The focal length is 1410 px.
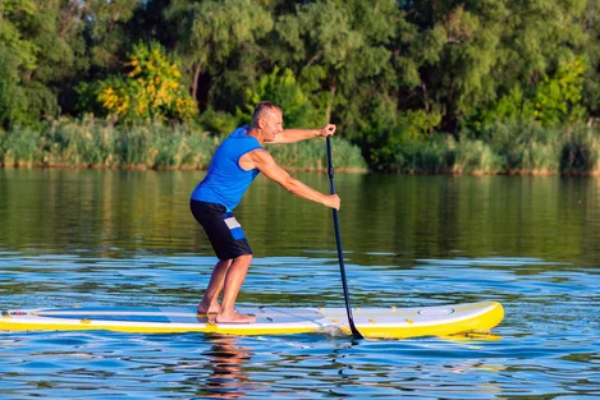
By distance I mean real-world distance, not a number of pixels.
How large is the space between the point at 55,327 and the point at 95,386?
2511 mm

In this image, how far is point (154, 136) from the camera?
2283 inches

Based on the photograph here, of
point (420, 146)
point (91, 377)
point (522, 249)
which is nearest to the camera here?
point (91, 377)

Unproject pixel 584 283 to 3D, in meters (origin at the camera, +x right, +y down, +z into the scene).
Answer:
(3.31, 0.97, 16.38)

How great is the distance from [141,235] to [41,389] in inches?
553

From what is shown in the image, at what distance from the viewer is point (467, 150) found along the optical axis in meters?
61.1

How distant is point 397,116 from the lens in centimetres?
7063

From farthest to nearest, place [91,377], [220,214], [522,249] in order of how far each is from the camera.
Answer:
[522,249], [220,214], [91,377]

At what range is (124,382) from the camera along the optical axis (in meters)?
9.21

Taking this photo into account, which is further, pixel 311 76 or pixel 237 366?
pixel 311 76

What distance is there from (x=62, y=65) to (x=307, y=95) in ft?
40.4

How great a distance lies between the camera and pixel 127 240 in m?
21.8

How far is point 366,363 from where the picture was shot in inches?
405

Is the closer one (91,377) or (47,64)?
(91,377)

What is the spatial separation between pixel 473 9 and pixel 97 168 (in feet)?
75.7

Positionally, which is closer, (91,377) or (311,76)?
(91,377)

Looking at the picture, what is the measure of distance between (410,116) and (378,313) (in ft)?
194

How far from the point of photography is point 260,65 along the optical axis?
69.3 metres

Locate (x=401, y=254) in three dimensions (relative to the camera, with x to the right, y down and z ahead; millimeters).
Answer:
(1446, 787, 20172)

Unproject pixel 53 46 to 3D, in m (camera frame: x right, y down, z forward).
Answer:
(-11.83, -7.36, 67.77)

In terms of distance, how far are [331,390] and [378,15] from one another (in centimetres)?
6190

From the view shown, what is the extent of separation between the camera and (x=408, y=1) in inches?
2999

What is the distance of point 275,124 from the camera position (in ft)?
38.9
